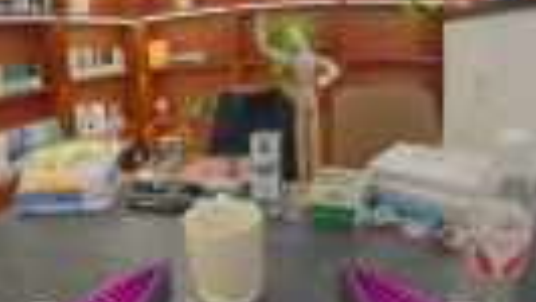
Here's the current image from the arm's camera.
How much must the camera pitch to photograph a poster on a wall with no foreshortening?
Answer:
About 17 degrees
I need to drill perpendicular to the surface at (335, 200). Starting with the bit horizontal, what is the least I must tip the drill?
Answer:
About 1 degree
